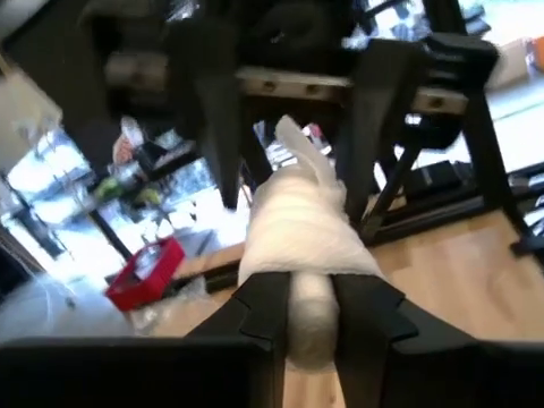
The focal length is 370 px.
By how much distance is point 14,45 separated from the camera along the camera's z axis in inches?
130.41

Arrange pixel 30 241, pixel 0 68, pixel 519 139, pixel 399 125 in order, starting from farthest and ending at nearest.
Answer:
pixel 30 241 > pixel 0 68 > pixel 519 139 > pixel 399 125

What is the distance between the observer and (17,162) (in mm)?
3859

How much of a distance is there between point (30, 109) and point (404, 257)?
413.2 cm

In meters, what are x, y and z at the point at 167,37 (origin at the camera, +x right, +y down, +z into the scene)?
(-0.046, -0.073, 0.161)

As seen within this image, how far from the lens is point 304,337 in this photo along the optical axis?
83mm

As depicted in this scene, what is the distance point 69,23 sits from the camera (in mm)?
3190

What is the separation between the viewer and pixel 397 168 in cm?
61.1

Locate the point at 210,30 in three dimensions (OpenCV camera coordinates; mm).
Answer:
(-27, -76, 161)

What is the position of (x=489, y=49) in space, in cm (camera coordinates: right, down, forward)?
(10.0, -7.1, 16.9)

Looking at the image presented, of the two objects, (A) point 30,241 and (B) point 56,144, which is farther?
(A) point 30,241

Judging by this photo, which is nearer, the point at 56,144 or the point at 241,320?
the point at 241,320

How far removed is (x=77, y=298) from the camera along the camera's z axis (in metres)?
3.304

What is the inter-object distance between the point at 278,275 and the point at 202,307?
2.367 feet

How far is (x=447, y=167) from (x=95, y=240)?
415.7 cm

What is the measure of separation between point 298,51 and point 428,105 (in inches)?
2.85

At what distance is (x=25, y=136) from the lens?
3.732 meters

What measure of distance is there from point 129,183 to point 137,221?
1.386 meters

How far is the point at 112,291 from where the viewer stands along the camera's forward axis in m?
2.578

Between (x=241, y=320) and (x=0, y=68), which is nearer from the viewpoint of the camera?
(x=241, y=320)

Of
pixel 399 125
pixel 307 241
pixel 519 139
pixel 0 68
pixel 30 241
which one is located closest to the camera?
pixel 307 241

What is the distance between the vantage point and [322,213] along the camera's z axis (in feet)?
0.366

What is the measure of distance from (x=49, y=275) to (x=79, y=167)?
1530mm
